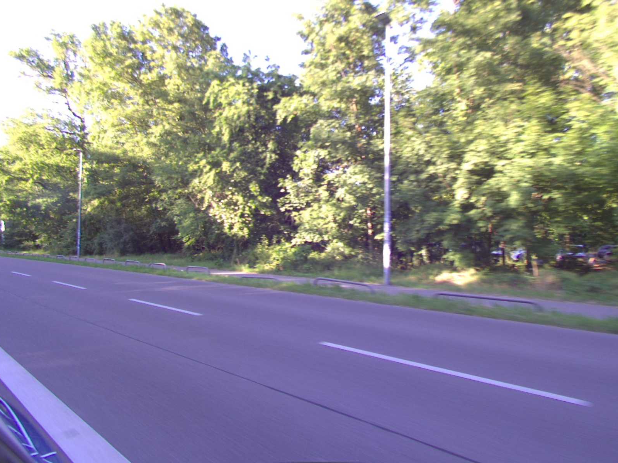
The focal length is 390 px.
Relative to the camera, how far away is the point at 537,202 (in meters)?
10.6

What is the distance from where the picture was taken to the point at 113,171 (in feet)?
98.1

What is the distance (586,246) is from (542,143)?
4.54m

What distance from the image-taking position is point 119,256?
30.9m

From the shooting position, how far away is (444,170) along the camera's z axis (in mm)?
12388

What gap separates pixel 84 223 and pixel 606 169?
120 ft

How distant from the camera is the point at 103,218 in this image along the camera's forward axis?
113ft

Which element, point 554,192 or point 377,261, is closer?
point 554,192

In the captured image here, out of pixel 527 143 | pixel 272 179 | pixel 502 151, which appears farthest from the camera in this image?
pixel 272 179

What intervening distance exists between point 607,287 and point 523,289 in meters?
1.96

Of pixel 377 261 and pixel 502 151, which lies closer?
pixel 502 151

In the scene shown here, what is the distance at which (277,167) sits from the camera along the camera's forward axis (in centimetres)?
2500

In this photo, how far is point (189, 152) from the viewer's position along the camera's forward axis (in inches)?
866

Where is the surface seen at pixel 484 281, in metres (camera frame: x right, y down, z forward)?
(5.47, 1.51, 11.79)

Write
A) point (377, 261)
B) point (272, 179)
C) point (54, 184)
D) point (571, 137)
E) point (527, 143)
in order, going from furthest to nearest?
point (54, 184) → point (272, 179) → point (377, 261) → point (527, 143) → point (571, 137)

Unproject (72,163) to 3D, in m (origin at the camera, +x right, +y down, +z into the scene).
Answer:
(-24.30, -6.85, 40.49)

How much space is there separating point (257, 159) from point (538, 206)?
44.5ft

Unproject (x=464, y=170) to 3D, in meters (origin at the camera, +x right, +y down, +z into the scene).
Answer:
(4.84, -1.85, 11.85)

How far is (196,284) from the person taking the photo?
39.7 feet

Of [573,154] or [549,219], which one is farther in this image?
[549,219]

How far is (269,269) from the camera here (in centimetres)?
1795

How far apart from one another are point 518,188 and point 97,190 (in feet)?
88.8

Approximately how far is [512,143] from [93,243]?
3286 centimetres
